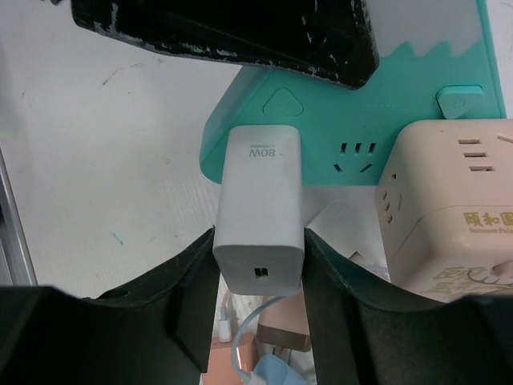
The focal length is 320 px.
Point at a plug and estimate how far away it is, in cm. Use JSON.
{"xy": [259, 238], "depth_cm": 10.7}
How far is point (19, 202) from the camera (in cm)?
28.3
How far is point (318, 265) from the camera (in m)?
0.104
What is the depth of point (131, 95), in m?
0.282
